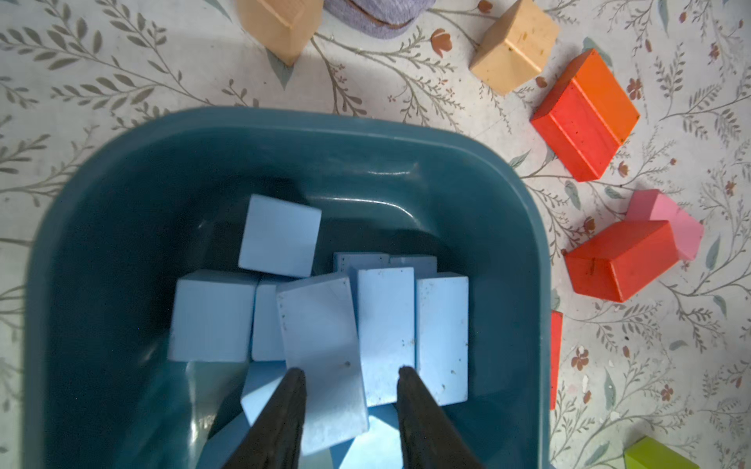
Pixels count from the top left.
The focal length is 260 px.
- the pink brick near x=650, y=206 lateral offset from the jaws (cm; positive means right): +20.7
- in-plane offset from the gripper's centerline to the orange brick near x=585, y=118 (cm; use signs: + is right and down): +14.4, -7.3
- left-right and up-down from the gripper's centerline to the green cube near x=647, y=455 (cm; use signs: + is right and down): +21.7, +13.9
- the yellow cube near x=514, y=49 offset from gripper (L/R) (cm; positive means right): +8.3
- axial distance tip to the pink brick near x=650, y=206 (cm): 11.0
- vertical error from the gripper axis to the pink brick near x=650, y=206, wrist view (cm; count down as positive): -2.0
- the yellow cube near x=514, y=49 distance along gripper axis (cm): 10.2
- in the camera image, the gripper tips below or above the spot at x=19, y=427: above
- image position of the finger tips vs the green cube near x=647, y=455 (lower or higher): higher
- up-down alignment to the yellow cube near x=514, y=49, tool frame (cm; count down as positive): -10.6
